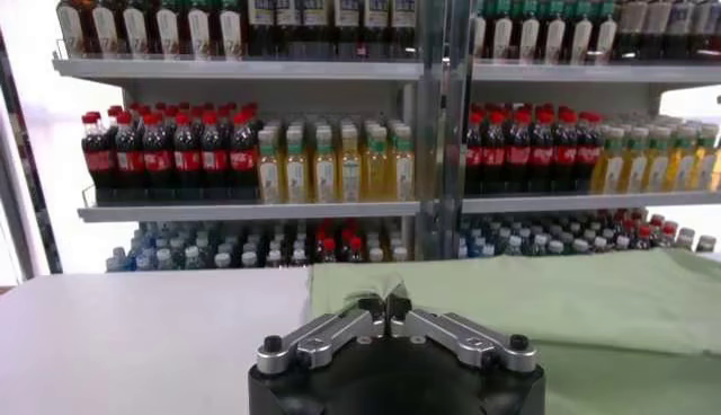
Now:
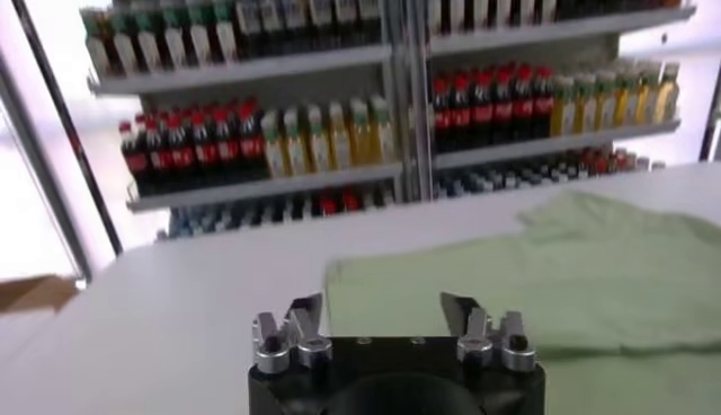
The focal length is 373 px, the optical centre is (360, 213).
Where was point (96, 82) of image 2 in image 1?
[63, 58]
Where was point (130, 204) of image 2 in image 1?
[83, 211]
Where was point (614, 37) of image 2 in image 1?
[657, 90]
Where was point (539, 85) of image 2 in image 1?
[584, 131]
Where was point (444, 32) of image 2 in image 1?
[485, 56]
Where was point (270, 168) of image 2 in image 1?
[262, 188]
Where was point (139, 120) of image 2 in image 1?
[112, 112]
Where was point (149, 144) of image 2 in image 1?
[118, 142]
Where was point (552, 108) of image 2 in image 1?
[597, 160]
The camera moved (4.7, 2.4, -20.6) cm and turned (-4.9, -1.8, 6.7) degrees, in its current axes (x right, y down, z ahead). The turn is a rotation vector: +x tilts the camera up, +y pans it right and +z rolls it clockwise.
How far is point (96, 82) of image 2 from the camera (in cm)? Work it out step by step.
Same point in image 1: (63, 58)
Lens distortion: small
Corrected for the turn = (63, 58) rotated by (4.9, 1.8, -6.7) degrees = (54, 60)
Disparity in x = 54 − 96 = -42 px
Pixels from centre = 54 − 360 = -306 px
Depth = (focal length × move right − pixels from centre × move ahead) / disparity = (373 × 4.7 − (-306) × (-20.6)) / (-42) = (1753.1 − 6303.6) / (-42) = -4550.5 / (-42) = 108.3 cm
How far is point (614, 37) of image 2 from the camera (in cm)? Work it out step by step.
Same point in image 1: (657, 90)
Lens distortion: small
Corrected for the turn = (657, 90) rotated by (4.9, 1.8, -6.7) degrees = (669, 12)
Disparity in x = 669 − 614 = 55 px
Pixels from centre = 669 − 360 = 309 px
Depth = (focal length × move right − pixels from centre × move ahead) / disparity = (373 × 4.7 − 309 × (-20.6)) / 55 = (1753.1 − (-6365.4)) / 55 = 8118.5 / 55 = 147.6 cm
